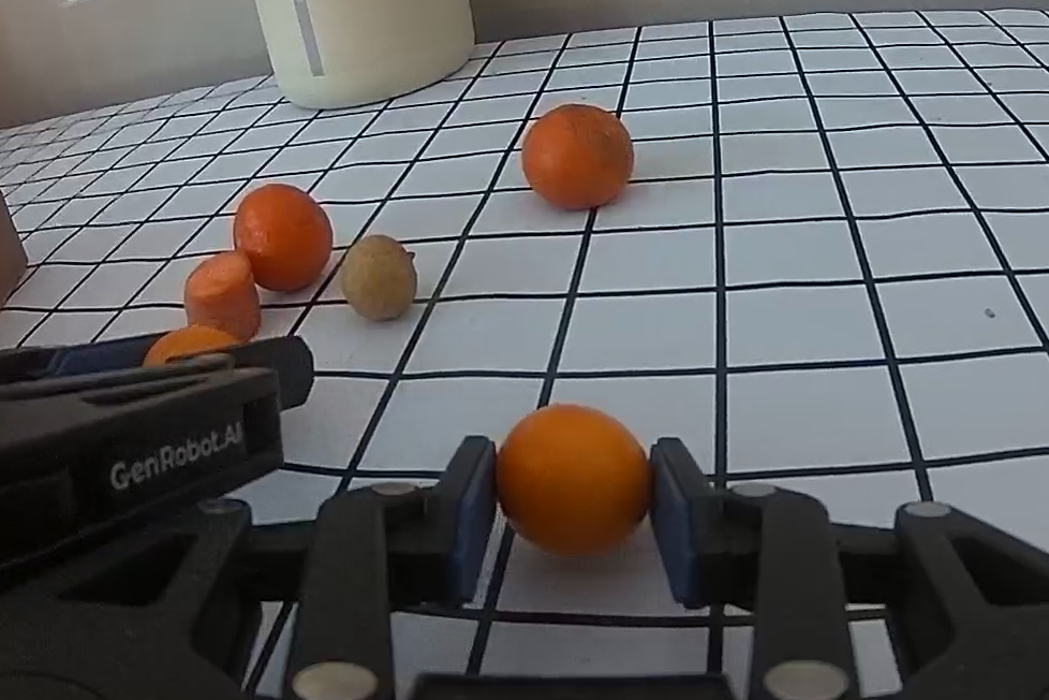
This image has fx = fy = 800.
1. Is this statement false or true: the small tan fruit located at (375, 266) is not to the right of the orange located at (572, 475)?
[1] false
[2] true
[2] true
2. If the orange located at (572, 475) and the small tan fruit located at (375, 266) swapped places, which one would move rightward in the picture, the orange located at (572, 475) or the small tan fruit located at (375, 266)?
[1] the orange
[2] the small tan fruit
[2] the small tan fruit
